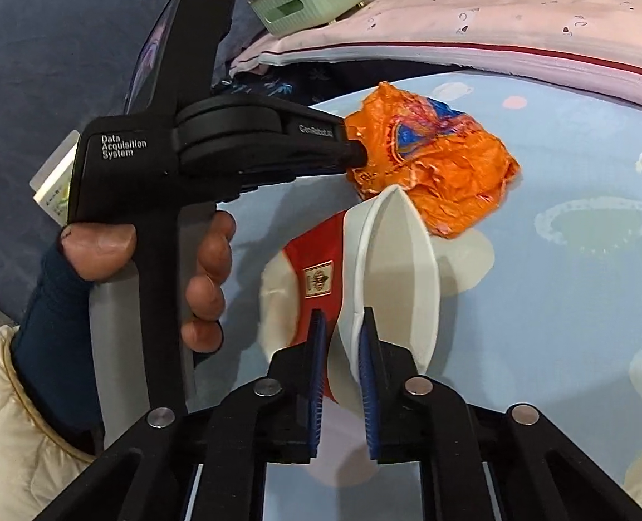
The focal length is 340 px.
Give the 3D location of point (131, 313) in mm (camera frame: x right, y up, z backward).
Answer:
(-71, -21, -115)

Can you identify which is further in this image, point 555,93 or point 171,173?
point 555,93

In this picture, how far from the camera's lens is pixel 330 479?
0.134 meters

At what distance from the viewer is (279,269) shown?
0.154m

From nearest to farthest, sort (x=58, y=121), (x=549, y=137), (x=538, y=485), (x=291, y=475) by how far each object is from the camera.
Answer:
(x=538, y=485), (x=291, y=475), (x=549, y=137), (x=58, y=121)

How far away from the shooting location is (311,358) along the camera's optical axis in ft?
0.311

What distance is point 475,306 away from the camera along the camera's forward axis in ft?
0.489

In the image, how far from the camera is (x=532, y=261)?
0.473 ft

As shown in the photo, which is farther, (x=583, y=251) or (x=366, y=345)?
(x=583, y=251)

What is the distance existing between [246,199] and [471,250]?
22.1 centimetres

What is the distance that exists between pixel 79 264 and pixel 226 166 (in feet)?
0.212

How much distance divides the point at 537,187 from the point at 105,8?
3.186 feet

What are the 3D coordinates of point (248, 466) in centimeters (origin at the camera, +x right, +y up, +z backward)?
(-1.4, -3.9, -5.6)

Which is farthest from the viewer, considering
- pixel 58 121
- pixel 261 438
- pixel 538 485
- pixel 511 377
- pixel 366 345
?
pixel 58 121

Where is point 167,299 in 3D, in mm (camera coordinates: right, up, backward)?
(-60, -16, -125)

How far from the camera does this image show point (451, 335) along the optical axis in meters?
0.148

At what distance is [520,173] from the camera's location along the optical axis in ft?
0.578

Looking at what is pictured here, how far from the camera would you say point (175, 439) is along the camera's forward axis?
0.064 metres

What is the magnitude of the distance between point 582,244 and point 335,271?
0.396ft

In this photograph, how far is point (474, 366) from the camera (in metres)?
0.133

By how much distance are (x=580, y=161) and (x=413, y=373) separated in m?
0.169

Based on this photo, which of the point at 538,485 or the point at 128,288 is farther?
the point at 128,288

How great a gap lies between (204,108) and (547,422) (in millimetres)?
133
